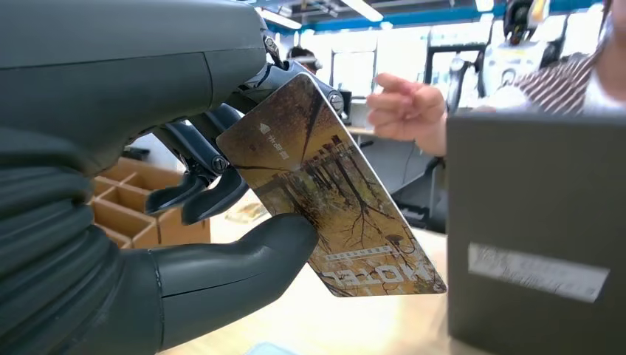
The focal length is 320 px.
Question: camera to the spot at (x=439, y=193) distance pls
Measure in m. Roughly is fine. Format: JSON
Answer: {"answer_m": 2.4}

